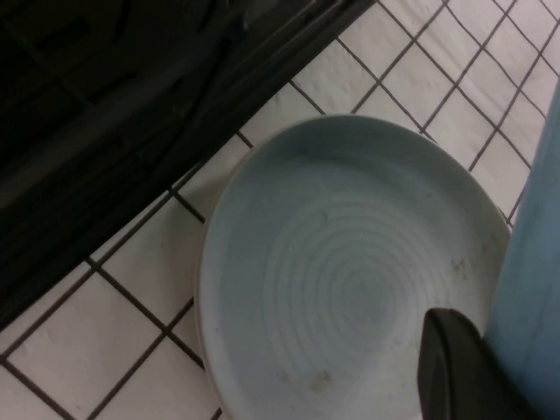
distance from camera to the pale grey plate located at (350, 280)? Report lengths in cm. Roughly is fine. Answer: Somewhere near 30cm.
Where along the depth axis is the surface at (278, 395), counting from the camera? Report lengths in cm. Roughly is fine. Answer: Somewhere near 26cm.
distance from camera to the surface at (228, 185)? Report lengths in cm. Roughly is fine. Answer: Roughly 26cm from the viewpoint.
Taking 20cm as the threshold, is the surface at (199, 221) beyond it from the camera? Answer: yes
